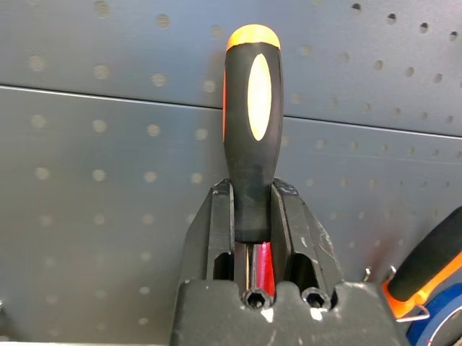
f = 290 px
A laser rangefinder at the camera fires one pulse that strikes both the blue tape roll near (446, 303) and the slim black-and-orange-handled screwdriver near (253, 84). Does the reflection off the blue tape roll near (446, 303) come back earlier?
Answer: No.
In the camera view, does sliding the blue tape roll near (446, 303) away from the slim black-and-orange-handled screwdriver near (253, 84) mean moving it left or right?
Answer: Right.
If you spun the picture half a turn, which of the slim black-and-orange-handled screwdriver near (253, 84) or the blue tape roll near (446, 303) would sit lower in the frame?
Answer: The slim black-and-orange-handled screwdriver.
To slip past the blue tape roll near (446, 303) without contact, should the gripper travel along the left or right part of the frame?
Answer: Left.
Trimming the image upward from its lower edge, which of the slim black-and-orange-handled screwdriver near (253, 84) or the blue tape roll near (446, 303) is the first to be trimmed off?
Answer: The blue tape roll.
